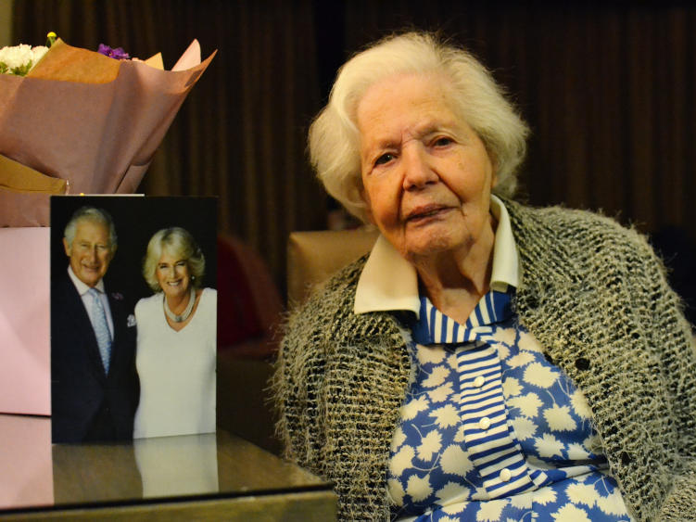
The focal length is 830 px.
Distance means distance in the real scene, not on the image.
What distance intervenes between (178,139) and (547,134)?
1648 mm

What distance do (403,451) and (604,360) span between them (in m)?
0.35

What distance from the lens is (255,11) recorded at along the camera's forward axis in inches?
133

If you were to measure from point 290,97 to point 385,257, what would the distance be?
2.07 metres

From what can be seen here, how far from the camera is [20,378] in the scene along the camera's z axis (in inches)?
39.0

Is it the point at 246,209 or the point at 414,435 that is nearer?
the point at 414,435

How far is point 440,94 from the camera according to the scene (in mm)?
1450

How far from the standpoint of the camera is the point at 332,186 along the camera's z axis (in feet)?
5.24

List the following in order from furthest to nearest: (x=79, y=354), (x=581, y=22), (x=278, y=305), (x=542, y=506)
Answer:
1. (x=581, y=22)
2. (x=278, y=305)
3. (x=542, y=506)
4. (x=79, y=354)

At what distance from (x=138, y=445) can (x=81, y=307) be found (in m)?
0.15

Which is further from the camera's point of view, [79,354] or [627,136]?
[627,136]

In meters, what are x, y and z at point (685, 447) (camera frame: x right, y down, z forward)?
(0.56, 0.31, 1.37)

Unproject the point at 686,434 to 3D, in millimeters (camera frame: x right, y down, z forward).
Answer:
(557, 285, 1364)

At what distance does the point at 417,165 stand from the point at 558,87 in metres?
2.60

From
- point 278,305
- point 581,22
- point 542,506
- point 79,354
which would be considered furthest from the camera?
point 581,22

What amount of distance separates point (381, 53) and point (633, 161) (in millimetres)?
2639

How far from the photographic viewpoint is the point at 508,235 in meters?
1.45

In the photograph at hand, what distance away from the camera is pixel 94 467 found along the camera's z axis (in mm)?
719

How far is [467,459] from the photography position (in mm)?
1292

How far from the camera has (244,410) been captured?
154cm

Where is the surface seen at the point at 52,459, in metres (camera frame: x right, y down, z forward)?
(-0.27, 0.18, 0.76)

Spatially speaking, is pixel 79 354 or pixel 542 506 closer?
pixel 79 354

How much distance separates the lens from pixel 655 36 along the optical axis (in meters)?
3.77
